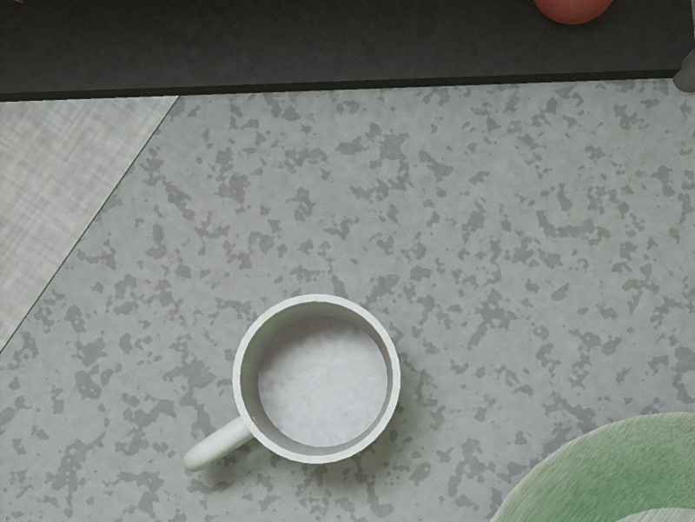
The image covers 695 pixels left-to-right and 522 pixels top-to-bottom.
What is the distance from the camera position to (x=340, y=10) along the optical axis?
48.7cm

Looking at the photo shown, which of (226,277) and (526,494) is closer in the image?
(526,494)

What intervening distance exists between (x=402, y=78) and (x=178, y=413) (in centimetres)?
20.3

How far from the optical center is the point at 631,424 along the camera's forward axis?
0.45 meters

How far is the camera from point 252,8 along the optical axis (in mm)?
488

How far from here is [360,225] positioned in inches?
19.20

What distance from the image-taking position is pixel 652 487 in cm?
46.0

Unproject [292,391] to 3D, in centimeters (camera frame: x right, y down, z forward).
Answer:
(-2.7, 6.5, 47.2)

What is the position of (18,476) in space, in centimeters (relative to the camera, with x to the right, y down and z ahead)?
(-16.3, 10.7, 47.1)

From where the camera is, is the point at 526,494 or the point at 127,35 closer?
the point at 526,494

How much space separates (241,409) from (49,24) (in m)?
0.23

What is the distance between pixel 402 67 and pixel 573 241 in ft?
0.41

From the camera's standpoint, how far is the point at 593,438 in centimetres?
45.0

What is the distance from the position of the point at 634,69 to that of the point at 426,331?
169 millimetres

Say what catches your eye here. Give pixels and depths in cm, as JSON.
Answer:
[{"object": "mug", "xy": [308, 384], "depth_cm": 47.2}]

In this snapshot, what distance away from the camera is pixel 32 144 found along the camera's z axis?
0.49 meters

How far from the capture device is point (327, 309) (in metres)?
0.44
